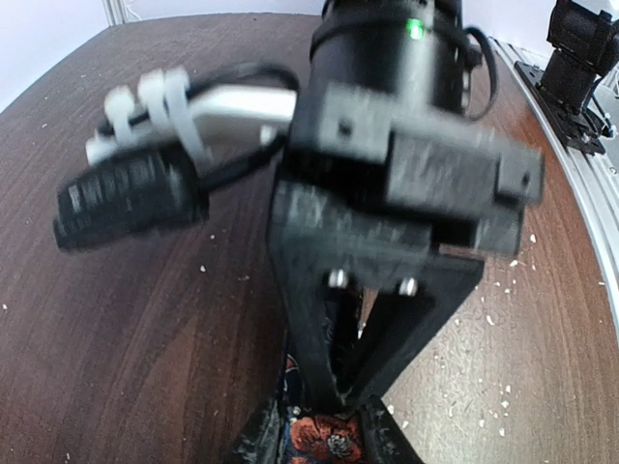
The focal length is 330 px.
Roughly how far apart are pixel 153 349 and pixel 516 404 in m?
0.190

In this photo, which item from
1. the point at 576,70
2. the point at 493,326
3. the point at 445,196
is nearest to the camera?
the point at 445,196

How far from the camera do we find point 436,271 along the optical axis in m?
0.080

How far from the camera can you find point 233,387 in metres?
0.138

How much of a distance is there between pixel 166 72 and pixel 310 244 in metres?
0.342

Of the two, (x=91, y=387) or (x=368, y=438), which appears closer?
(x=368, y=438)

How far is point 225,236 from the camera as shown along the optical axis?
18.5 cm

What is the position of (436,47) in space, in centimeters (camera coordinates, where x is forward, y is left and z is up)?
(8.0, -3.5, 5.7)

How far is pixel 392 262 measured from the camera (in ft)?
0.254

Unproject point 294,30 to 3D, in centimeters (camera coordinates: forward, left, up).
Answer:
(37.7, 3.2, 28.6)

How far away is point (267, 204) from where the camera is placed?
20.0 cm

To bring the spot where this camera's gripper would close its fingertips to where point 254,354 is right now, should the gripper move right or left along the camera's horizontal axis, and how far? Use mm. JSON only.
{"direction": "left", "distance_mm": 31}

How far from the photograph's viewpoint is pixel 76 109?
0.271 m

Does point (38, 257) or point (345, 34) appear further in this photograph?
point (38, 257)

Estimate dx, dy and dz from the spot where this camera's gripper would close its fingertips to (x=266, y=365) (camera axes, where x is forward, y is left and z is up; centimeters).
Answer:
(5.2, 2.5, -0.6)

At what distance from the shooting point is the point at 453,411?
134 mm

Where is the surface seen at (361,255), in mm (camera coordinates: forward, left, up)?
(76, -10, -3)

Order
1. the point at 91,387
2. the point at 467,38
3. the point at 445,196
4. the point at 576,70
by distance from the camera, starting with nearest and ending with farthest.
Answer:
1. the point at 445,196
2. the point at 467,38
3. the point at 91,387
4. the point at 576,70

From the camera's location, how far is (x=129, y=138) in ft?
0.250

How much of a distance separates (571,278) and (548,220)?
50mm

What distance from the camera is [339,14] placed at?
87 millimetres

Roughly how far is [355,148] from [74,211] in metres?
0.080

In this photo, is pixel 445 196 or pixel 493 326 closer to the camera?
pixel 445 196

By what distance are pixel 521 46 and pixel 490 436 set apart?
0.626 m

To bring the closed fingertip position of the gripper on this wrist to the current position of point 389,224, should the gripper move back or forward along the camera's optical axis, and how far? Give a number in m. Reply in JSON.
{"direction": "back", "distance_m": 0.017}

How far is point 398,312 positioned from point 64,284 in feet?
0.633

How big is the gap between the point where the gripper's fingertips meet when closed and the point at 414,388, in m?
0.068
